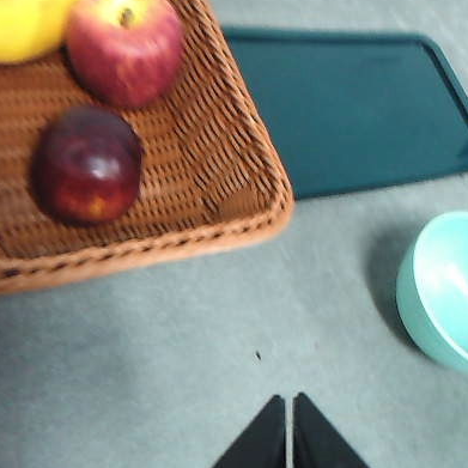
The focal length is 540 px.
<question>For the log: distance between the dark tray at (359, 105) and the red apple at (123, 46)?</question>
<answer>Best guess: 23.0 cm.</answer>
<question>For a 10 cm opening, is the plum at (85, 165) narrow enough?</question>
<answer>Yes</answer>
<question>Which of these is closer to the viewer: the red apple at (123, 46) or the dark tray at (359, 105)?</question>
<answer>The closer one is the red apple.</answer>
